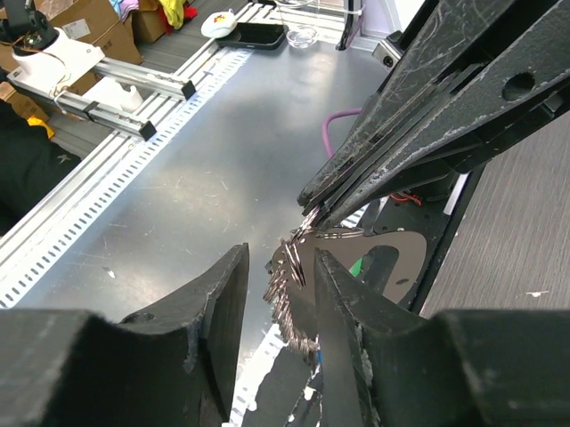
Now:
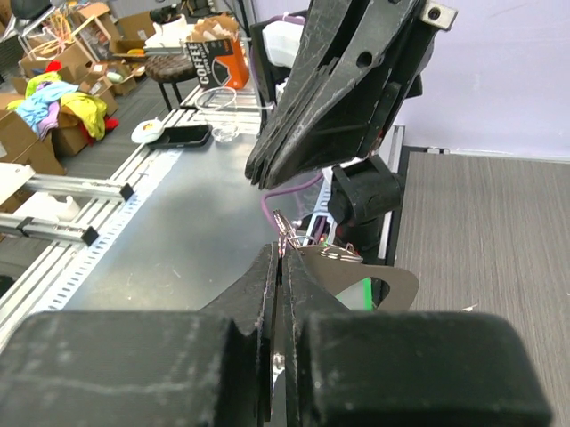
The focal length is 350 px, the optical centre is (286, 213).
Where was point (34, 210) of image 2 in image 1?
[100, 95]
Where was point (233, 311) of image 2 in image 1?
on the gripper
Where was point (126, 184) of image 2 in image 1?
[189, 81]
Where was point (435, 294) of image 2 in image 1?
[498, 269]
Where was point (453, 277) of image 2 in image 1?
[528, 255]
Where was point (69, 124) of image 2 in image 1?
[149, 7]
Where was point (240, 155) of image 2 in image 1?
[314, 67]
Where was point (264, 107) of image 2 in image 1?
[351, 11]
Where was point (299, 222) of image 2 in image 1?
hidden
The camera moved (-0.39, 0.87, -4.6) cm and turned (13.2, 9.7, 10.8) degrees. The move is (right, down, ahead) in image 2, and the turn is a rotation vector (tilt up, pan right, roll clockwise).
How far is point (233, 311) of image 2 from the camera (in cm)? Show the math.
Match in image 1: it moves with the camera, so can't triangulate
Depth ≈ 7.9 cm
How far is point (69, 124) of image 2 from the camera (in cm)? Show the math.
Match in image 1: (149, 7)
Lens distortion: small
With the camera's turn undone = (149, 7) rotated by (-13.2, -9.7, -10.8) degrees = (63, 124)
Disparity in x = 63 - 69 = -6 px, too small to triangulate
Depth ≈ 228.9 cm
